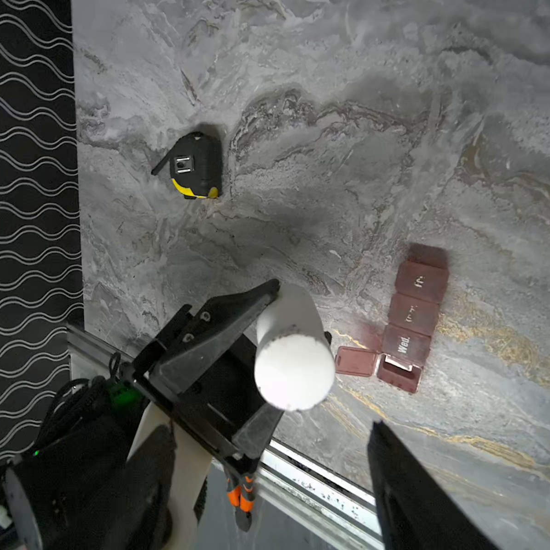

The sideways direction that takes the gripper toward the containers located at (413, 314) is right.
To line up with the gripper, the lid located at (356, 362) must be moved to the left in this image.
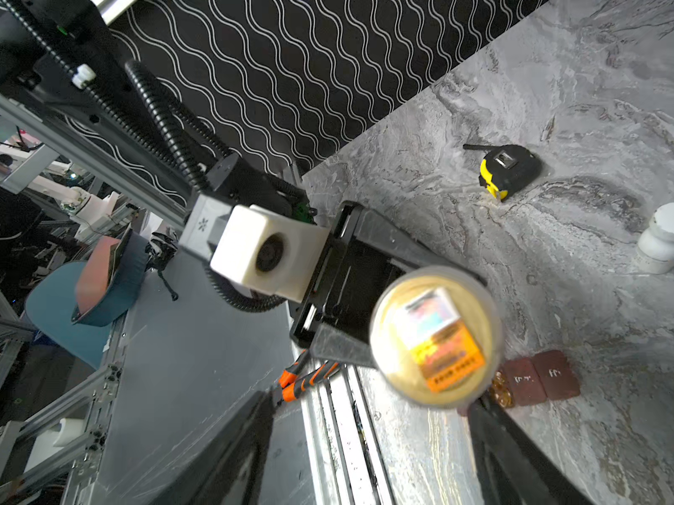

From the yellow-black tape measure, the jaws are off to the left as seen in the photo.
